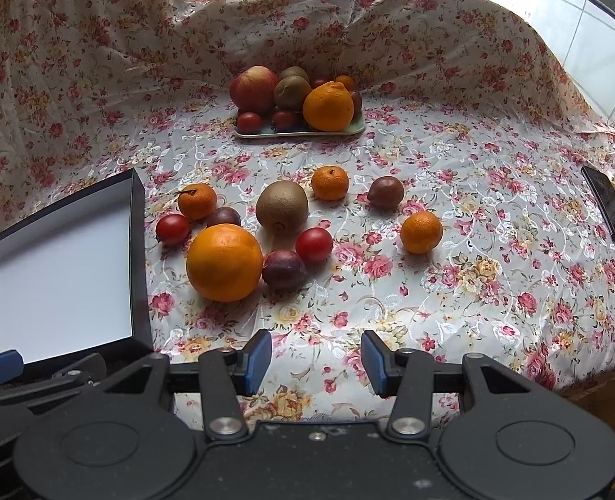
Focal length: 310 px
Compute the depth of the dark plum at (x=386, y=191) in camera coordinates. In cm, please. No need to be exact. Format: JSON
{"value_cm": 31}

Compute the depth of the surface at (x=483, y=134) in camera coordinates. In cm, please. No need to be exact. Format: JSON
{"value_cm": 42}

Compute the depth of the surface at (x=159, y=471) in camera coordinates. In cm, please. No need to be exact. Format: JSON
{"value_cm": 4}

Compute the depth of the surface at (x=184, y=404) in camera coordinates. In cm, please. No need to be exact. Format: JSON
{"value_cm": 21}

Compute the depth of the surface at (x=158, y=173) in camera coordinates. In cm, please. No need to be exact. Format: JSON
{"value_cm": 38}

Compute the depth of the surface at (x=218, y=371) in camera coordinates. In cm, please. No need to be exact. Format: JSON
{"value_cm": 8}

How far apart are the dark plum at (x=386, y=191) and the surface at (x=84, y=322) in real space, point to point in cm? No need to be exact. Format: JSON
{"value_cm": 34}

